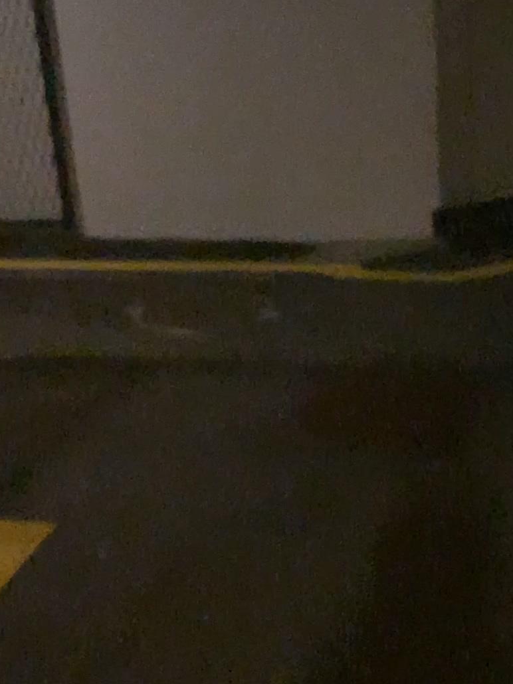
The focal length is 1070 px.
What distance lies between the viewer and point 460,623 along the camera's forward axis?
8.73ft

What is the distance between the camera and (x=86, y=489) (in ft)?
11.7

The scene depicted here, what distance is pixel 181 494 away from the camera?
3480mm

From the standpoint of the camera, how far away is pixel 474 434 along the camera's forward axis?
3809 millimetres

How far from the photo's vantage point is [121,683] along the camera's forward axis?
2.53 m

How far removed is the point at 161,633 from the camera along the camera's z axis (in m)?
2.71

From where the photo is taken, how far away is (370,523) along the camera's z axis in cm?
320

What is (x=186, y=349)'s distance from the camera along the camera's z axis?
4.97m

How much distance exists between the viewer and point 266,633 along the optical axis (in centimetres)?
268
